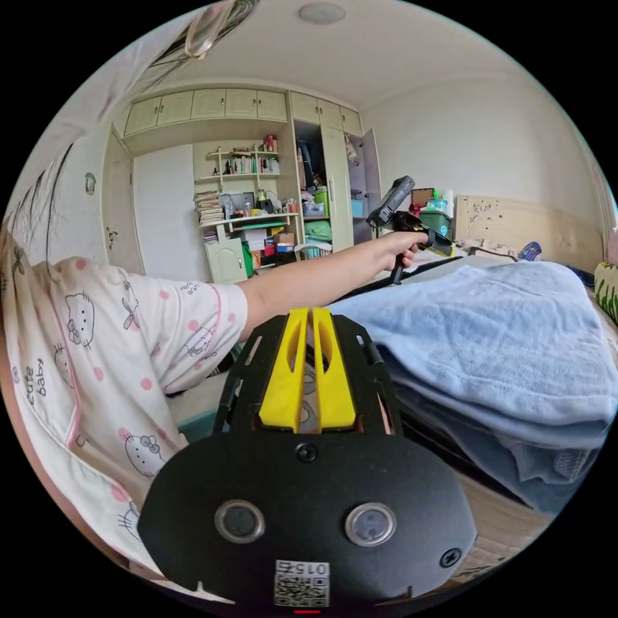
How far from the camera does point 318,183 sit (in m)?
2.704

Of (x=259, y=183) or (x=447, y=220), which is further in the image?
(x=259, y=183)

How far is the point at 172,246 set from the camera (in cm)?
232.5

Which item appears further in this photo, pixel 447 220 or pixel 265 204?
pixel 265 204

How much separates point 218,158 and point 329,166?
190.7 centimetres

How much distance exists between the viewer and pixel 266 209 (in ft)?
8.496

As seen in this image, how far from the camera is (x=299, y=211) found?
254.8cm

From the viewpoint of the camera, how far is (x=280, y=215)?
2507 millimetres

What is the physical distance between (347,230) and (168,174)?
3.252 m

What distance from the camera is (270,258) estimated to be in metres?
2.871

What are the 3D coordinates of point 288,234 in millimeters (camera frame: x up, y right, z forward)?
(1232, -299, 2686)

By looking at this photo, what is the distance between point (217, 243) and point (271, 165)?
5.848 ft

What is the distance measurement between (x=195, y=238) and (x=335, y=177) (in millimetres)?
2553

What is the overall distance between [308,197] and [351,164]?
1.268m

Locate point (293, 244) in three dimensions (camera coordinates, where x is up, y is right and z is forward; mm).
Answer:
(1070, -228, 2725)

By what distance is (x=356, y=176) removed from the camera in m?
2.917

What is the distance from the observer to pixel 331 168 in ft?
8.268

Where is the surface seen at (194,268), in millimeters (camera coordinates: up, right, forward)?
(732, -1856, 2600)

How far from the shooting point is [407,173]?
88.51 inches

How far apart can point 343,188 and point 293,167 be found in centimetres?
94.9

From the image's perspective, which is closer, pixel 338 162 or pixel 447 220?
pixel 447 220
